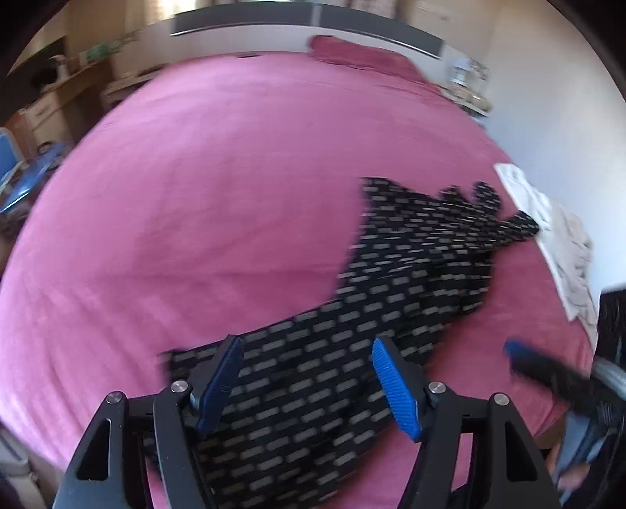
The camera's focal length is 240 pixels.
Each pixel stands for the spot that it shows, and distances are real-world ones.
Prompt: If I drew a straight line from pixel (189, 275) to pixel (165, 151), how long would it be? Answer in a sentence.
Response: The vector from pixel (189, 275) to pixel (165, 151) has a length of 29.7 centimeters.

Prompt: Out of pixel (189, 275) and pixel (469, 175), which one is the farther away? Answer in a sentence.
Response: Out of pixel (189, 275) and pixel (469, 175), the one further from the camera is pixel (469, 175).

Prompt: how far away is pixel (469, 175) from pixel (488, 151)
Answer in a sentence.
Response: From pixel (488, 151) to pixel (469, 175) it is 30.2 centimeters.

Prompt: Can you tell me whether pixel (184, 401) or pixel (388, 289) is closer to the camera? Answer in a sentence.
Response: Of pixel (184, 401) and pixel (388, 289), the shallower in depth is pixel (184, 401).

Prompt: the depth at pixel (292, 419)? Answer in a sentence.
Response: The estimated depth of pixel (292, 419) from the camera is 17.8 centimeters.

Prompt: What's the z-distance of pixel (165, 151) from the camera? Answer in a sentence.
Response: The depth of pixel (165, 151) is 35.9 centimeters.

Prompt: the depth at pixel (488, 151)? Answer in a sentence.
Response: Pixel (488, 151) sits 55.0 centimeters from the camera.

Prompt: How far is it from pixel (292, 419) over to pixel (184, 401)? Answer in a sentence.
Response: In the real scene, pixel (292, 419) and pixel (184, 401) are separated by 14.3 centimeters, point to point.

